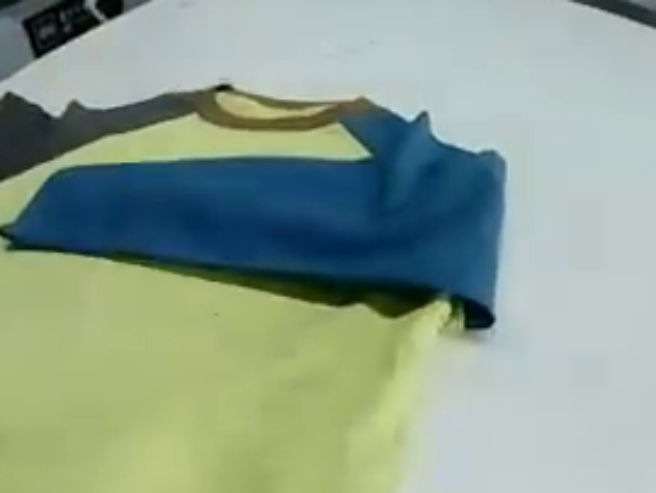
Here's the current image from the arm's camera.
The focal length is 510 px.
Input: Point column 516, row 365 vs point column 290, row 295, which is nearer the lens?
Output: point column 516, row 365
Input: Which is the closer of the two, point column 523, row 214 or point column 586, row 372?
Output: point column 586, row 372
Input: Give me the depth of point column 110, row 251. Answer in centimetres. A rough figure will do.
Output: 26 cm
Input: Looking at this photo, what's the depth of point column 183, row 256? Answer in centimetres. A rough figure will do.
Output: 25 cm
